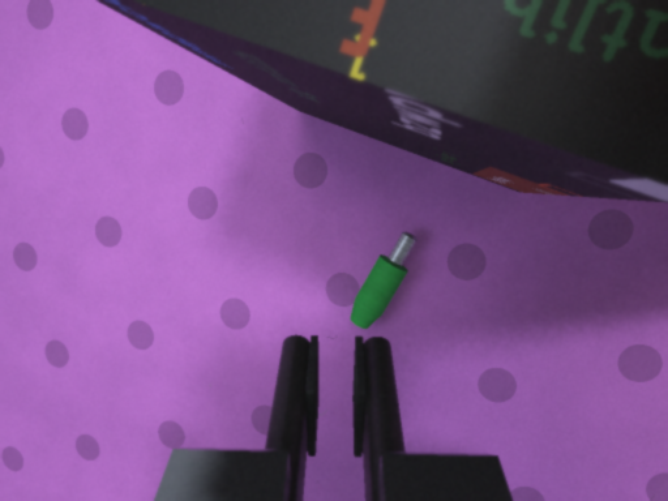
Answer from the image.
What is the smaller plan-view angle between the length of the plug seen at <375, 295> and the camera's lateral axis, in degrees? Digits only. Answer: 62
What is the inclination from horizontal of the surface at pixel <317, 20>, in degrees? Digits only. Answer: 0
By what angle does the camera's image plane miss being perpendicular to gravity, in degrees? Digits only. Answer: 15
